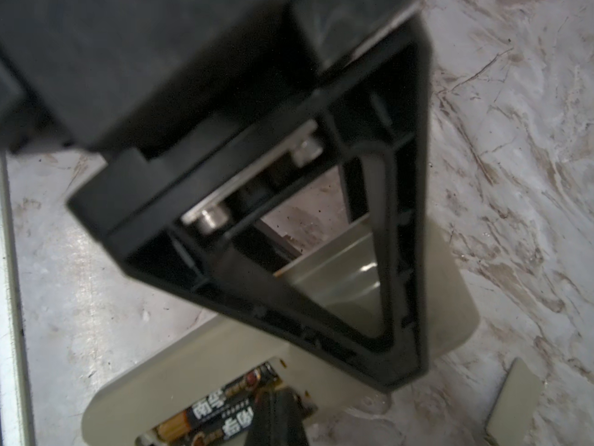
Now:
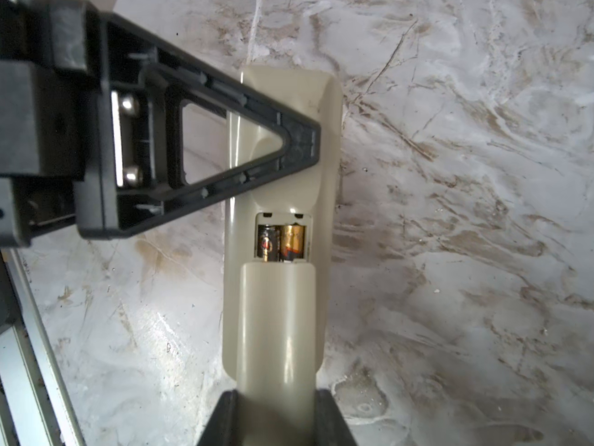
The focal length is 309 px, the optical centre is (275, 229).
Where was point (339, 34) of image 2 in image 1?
[441, 21]
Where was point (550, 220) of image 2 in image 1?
[574, 285]
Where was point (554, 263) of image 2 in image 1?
[568, 324]
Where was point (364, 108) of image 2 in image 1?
[444, 105]
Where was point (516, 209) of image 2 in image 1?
[550, 262]
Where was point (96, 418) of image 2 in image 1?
[48, 312]
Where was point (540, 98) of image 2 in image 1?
[593, 173]
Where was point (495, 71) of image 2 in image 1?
[564, 130]
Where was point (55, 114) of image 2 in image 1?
moved
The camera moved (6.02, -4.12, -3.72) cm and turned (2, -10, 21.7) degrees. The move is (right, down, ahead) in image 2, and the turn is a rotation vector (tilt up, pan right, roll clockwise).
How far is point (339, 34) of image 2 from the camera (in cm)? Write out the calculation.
In image 1: (441, 21)
Lens distortion: small, but non-square pixels can throw off triangulation
Estimated depth ≈ 29.9 cm
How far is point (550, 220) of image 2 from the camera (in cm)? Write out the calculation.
In image 1: (574, 285)
Lens distortion: small
Without the rotation = (574, 285) rotated by (-2, 10, -21.7) degrees = (702, 157)
Shift in x = 702 − 550 = 152 px
Pixels from centre = 702 − 275 = 427 px
Depth = (focal length × move right − pixels from centre × move ahead) ÷ shift = (309 × 6.02 − 427 × (-3.72)) ÷ 152 = (1860.18 − (-1588.44)) ÷ 152 = 3448.62 ÷ 152 = 22.7 cm
